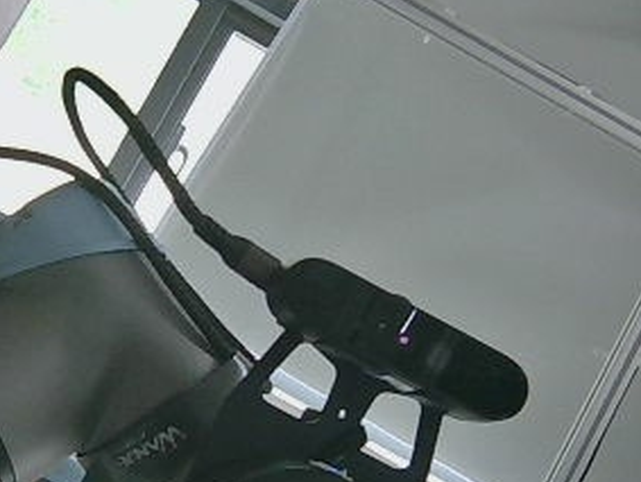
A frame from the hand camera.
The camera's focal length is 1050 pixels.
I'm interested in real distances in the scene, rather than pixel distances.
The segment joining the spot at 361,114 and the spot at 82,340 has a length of 2.30 m.
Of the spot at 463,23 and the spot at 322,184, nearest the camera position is the spot at 463,23.
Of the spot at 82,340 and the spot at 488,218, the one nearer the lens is the spot at 82,340.
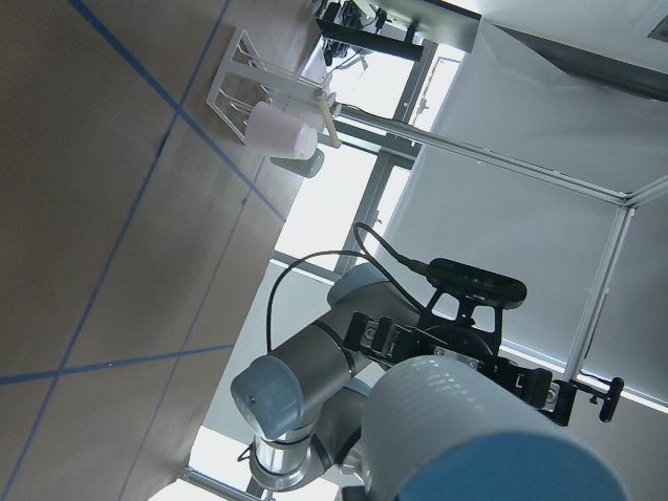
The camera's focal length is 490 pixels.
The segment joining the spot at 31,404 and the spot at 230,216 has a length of 0.52 m.
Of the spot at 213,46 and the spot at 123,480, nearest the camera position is the spot at 213,46.
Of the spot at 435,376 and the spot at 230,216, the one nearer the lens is the spot at 435,376.
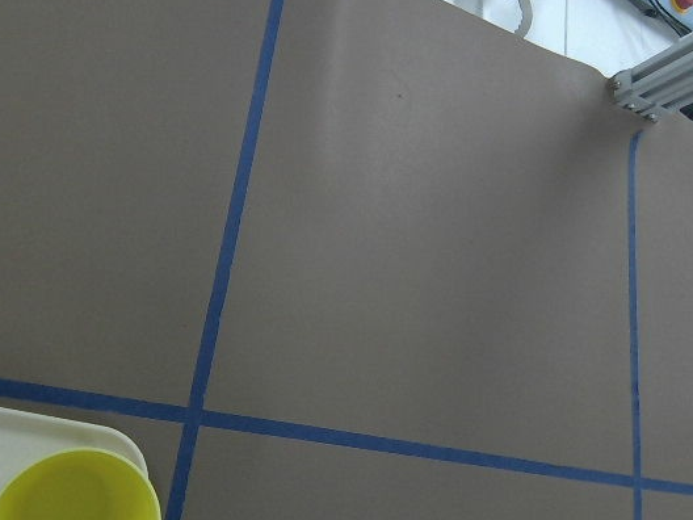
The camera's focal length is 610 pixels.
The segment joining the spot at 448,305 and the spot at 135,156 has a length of 0.26 m.
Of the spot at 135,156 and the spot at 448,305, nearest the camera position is the spot at 135,156.
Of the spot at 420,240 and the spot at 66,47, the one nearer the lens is the spot at 66,47.
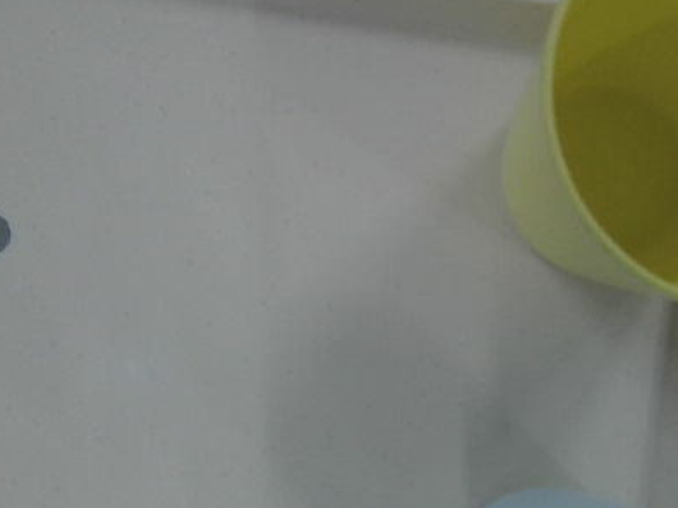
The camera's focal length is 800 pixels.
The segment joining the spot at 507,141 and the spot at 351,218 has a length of 0.05 m.
